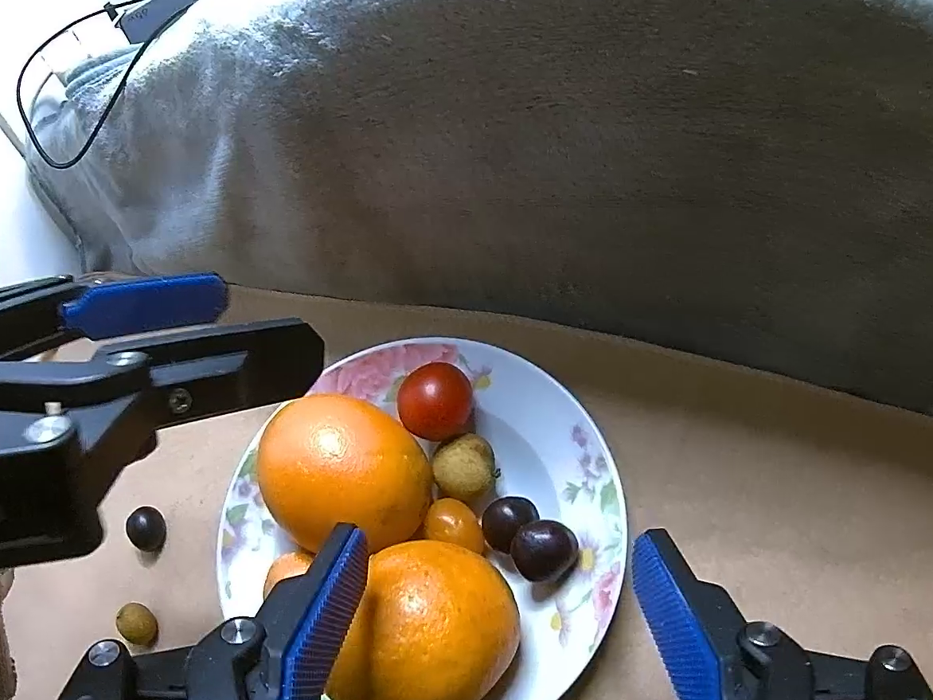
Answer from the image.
Q1. Measured from the camera's view, what's the offset of the small dark fruit seen at x=543, y=547 from the floral white plate seen at x=552, y=454 in left/right, up/down and forward/back? Roughly is fine.
A1. left: 1cm, then down: 3cm, then back: 3cm

Q2. Compared with 4cm, is the small dark fruit seen at x=543, y=547 wider?
A2. no

